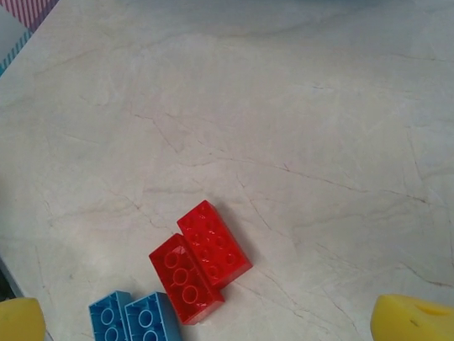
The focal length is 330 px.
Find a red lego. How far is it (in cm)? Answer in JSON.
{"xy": [220, 257], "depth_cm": 25.0}
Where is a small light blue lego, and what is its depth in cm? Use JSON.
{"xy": [153, 327], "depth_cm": 25.4}
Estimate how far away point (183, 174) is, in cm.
31.6
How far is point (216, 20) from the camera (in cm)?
37.4
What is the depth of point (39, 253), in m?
0.36
